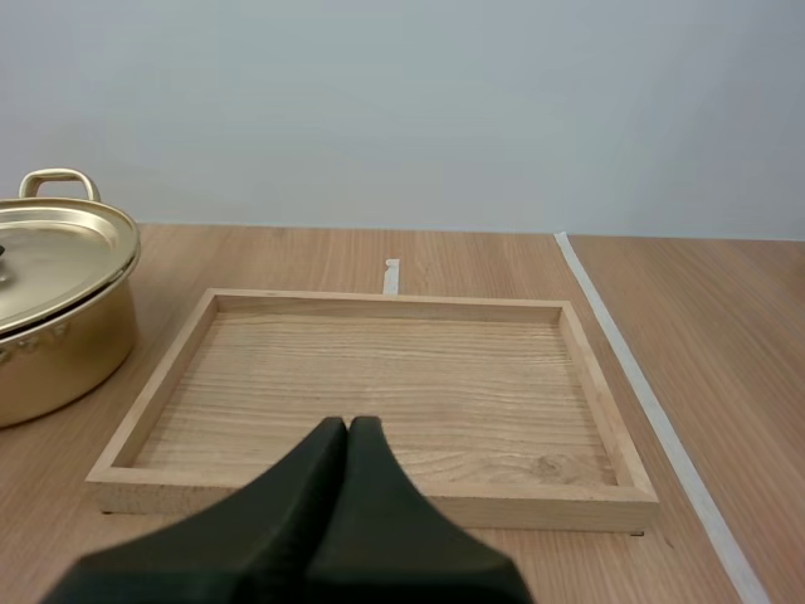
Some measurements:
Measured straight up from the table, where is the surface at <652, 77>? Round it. Measured up from the table, the surface at <652, 77> is at 14cm.
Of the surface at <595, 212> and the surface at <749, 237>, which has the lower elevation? The one that's lower is the surface at <749, 237>.
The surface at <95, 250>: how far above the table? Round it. Measured up from the table, the surface at <95, 250> is at 7cm.
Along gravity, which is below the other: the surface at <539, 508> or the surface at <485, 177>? The one that's lower is the surface at <539, 508>.
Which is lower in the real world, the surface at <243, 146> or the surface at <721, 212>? Of the surface at <243, 146> and the surface at <721, 212>, the surface at <721, 212> is lower.
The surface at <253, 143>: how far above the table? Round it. Relative to the table, the height of the surface at <253, 143> is 8cm.
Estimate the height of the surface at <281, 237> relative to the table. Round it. Relative to the table, the height of the surface at <281, 237> is 0cm.
